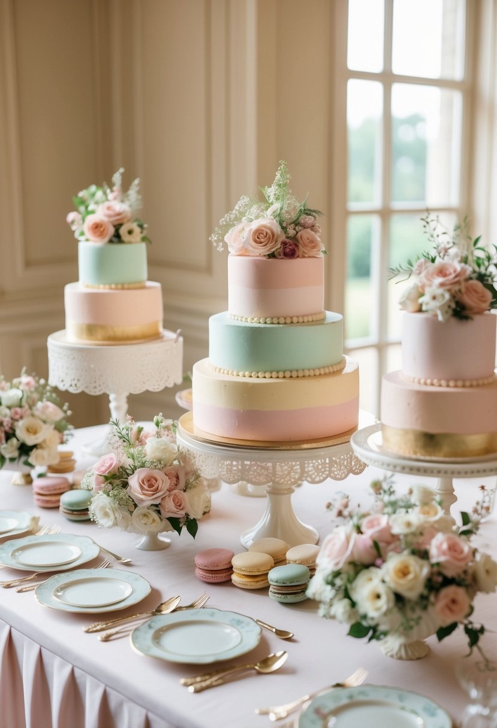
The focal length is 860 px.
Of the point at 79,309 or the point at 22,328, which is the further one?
the point at 22,328

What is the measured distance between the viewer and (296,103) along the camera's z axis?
13.1ft

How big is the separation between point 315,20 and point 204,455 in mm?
2529

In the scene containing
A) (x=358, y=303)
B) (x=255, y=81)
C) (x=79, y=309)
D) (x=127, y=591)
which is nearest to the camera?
(x=127, y=591)

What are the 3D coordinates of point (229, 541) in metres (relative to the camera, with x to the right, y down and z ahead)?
(-0.05, 0.49, 2.39)

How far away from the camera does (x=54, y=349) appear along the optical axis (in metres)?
3.16

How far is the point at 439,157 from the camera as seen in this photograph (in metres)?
4.75

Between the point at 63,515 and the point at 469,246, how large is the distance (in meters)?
1.43

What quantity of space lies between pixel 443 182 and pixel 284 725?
3806 mm

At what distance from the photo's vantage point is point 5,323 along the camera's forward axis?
4391 mm

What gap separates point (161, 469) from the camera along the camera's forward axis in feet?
7.40

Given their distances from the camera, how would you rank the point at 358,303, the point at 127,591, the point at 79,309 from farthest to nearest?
1. the point at 358,303
2. the point at 79,309
3. the point at 127,591

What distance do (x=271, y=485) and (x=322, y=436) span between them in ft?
0.72

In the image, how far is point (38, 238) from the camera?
4.55 m

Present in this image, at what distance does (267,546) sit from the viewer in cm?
220

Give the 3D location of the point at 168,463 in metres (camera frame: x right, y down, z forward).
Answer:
(-0.21, 0.26, 2.28)

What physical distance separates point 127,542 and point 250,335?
0.68 meters

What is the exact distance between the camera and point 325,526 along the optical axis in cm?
248

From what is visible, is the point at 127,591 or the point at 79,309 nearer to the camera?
the point at 127,591

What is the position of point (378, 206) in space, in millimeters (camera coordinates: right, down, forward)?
(677, -822, 4473)

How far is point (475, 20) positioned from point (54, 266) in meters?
2.61

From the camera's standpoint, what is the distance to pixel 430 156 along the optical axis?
4.71 metres

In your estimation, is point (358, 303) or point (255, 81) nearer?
point (255, 81)
